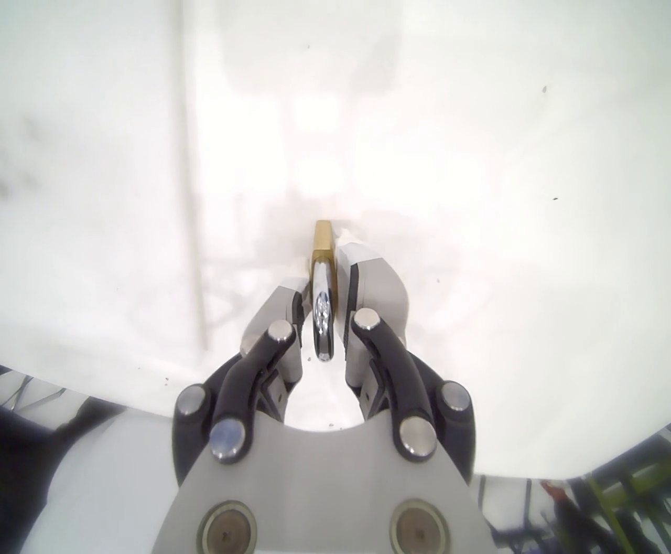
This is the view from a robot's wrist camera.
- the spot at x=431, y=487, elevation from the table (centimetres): 10.4
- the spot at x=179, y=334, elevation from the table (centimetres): 0.0
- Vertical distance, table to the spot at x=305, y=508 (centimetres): 10.8
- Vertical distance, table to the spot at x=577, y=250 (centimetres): 0.0
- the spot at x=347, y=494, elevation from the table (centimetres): 10.6
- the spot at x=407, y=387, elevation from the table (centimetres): 8.3
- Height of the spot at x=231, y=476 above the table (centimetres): 10.3
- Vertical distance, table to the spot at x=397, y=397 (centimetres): 8.5
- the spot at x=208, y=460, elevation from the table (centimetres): 10.0
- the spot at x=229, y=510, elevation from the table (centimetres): 10.9
